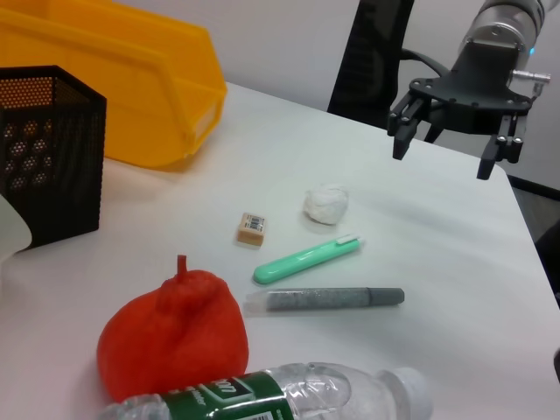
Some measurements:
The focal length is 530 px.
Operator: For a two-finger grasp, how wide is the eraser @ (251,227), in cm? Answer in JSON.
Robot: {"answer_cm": 2.2}
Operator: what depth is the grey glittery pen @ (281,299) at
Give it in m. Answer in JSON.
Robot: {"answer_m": 0.391}
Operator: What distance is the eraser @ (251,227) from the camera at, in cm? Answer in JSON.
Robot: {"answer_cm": 45.6}
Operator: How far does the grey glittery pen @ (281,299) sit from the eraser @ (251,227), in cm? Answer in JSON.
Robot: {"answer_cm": 8.6}
